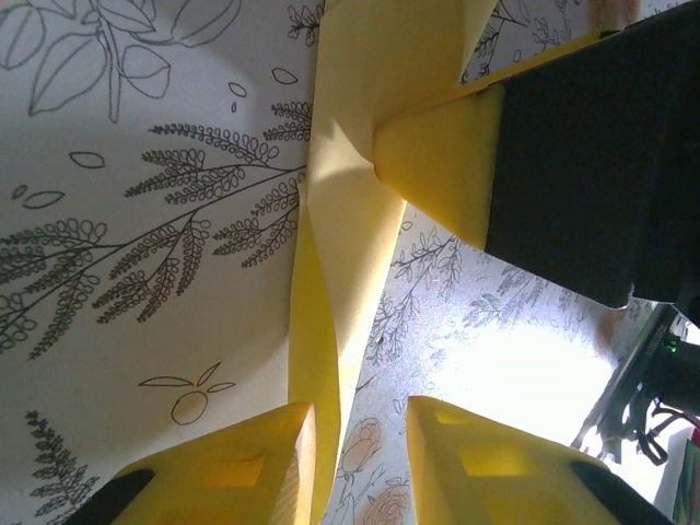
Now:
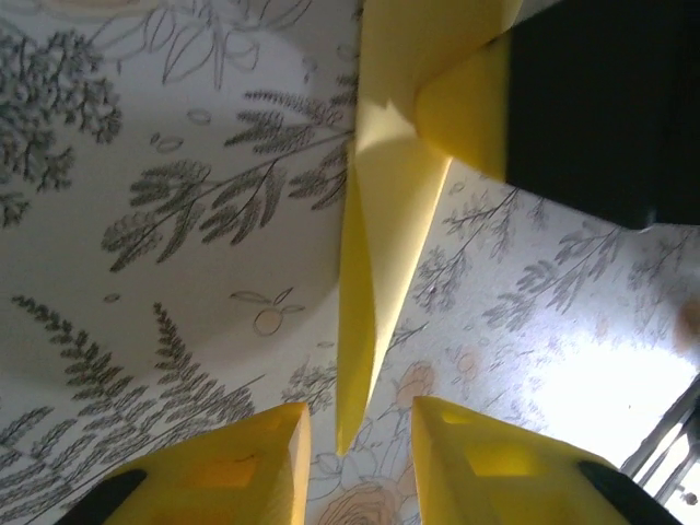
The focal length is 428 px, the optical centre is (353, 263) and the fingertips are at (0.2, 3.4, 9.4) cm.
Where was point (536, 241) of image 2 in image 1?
[481, 274]
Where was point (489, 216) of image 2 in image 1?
[437, 253]
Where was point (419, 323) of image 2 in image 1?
[366, 377]
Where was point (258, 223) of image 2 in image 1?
[174, 291]
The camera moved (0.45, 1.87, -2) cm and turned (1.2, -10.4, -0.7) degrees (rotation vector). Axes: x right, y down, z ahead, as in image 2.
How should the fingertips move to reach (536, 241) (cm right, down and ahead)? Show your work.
Same point in image 1: (481, 274)
Lens distortion: small
With the camera's turn undone = (481, 274) rotated by (-1.2, 10.4, 0.7) degrees = (571, 286)
Shift in y = 286 − 241 = 45 px
Pixels from centre = 286 − 263 = 23 px
Depth = (focal length × move down − pixels from centre × move ahead) ÷ shift = (428 × 1.87 − 23 × (-2)) ÷ 45 = (800.36 − (-46)) ÷ 45 = 846.36 ÷ 45 = 18.8 cm
Right of the camera = (x − centre x) × depth ÷ focal length = (536 − 353) × 18.8 ÷ 428 = 8.0 cm
Down from the camera = (y − centre y) × depth ÷ focal length = (241 − 263) × 18.8 ÷ 428 = -1.0 cm
From the fingertips = (right, down, depth) − fingertips = (8.0, -1.0, 18.8) − (0.2, 3.4, 9.4) = (7.8, -4.4, 9.4) cm
Between the fingers? no
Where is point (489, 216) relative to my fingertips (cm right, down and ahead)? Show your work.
Same point in image 1: (437, 253)
Lens distortion: small
With the camera's turn undone = (437, 253) rotated by (-1.2, 10.4, 0.7) degrees = (522, 263)
Shift in y = 263 − 216 = 47 px
Pixels from centre = 263 − 263 = 0 px
Depth = (focal length × move down − pixels from centre × move ahead) ÷ shift = (428 × 1.87 − 0 × (-2)) ÷ 47 = (800.36 − 0) ÷ 47 = 800.36 ÷ 47 = 17.0 cm
Right of the camera = (x − centre x) × depth ÷ focal length = (489 − 353) × 17.0 ÷ 428 = 5.4 cm
Down from the camera = (y − centre y) × depth ÷ focal length = (216 − 263) × 17.0 ÷ 428 = -1.9 cm
From the fingertips = (right, down, depth) − fingertips = (5.4, -1.9, 17.0) − (0.2, 3.4, 9.4) = (5.2, -5.3, 7.6) cm
Between the fingers? no
